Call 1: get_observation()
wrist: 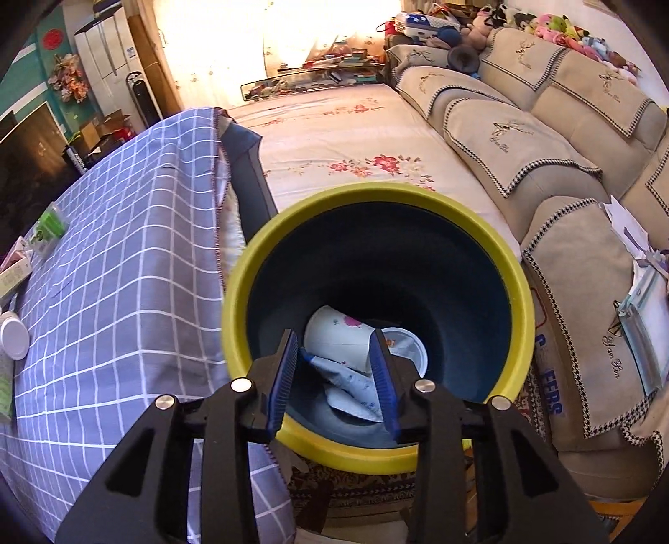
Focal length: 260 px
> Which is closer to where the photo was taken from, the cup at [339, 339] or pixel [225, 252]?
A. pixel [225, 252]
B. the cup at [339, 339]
A.
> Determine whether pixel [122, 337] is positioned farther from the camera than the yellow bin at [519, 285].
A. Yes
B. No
B.
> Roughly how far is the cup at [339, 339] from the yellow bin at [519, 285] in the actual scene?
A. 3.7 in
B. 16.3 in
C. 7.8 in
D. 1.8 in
C.
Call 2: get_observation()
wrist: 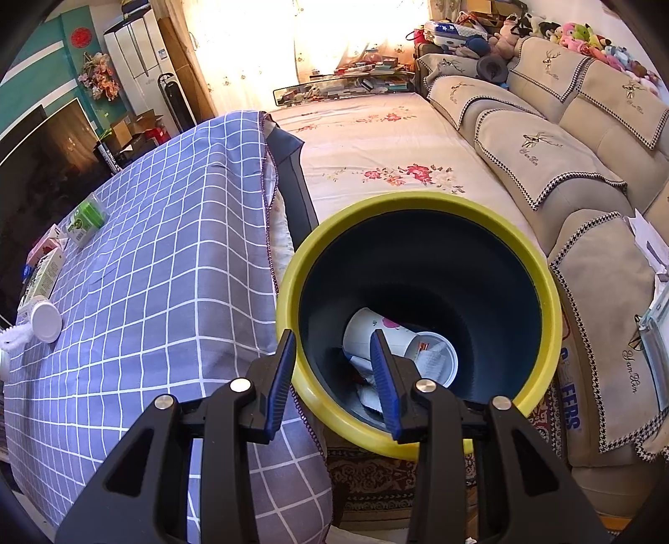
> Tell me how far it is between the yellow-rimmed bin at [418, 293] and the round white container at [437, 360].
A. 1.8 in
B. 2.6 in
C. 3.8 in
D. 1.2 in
C.
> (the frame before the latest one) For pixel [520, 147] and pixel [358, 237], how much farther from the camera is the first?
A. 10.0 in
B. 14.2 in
B.
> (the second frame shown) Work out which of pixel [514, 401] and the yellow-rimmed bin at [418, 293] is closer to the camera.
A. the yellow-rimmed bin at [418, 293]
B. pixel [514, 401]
B.
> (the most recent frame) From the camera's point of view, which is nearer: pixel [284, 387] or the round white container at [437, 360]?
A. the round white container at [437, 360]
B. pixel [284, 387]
B.
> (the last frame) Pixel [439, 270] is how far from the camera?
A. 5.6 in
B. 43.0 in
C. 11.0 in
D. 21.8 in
C.
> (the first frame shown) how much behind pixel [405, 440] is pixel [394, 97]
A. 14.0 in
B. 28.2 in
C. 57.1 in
C.
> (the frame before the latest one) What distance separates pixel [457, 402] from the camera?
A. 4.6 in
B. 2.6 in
B.
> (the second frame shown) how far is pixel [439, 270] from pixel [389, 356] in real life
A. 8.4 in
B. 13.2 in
A.
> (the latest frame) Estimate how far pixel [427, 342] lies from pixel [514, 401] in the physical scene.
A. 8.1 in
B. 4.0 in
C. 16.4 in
A.
